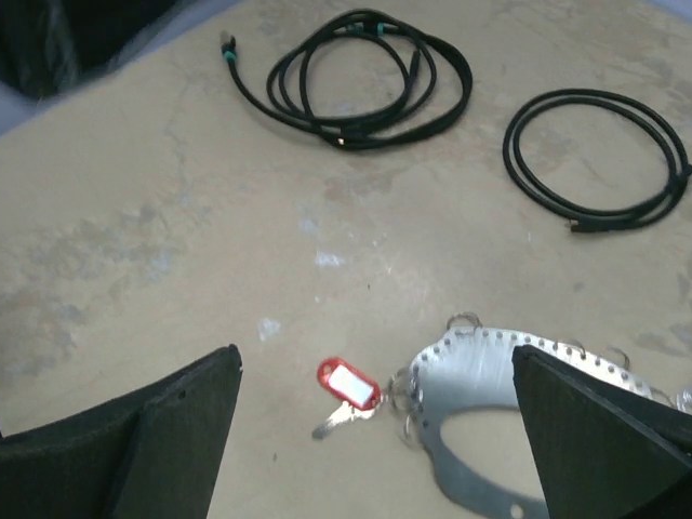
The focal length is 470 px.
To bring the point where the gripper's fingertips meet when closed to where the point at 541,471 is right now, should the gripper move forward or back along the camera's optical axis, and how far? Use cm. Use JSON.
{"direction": "back", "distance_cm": 2.8}

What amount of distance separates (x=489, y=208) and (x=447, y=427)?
17.9cm

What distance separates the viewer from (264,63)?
1.609ft

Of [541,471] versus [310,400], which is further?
[310,400]

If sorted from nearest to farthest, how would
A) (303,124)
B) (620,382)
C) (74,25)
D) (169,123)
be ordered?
(74,25)
(620,382)
(303,124)
(169,123)

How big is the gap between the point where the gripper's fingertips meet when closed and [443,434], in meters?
0.184

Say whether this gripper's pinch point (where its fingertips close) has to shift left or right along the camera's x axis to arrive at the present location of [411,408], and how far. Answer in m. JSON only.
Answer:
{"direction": "right", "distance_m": 0.034}

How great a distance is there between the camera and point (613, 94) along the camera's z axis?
41.9cm

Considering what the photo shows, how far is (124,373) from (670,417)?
34.6cm

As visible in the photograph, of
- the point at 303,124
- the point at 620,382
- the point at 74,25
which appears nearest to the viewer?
the point at 74,25

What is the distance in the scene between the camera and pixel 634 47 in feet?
1.491

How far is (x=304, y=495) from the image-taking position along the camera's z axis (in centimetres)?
29.4

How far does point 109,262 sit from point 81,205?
6.9 centimetres

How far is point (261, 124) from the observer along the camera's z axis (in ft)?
1.473

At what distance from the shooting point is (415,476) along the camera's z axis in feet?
0.953

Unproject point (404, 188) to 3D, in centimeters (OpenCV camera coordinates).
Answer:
(5.1, -6.0, 39.7)

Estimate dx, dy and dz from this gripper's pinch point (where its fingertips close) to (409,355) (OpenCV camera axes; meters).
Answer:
(0.035, 0.039, 0.181)

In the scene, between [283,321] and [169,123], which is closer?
[283,321]

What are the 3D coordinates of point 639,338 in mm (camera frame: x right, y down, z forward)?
(208, 56, 315)

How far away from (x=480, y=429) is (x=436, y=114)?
28.2 cm

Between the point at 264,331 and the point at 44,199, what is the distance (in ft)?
0.801

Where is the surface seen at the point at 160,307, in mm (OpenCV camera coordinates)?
(-140, 37, 368)

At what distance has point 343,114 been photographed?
0.445 meters

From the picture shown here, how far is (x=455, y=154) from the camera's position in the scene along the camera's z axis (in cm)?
41.0

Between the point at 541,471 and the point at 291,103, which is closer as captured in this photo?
the point at 541,471

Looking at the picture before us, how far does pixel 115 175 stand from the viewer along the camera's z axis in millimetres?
437

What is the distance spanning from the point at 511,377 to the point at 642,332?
10.2 centimetres
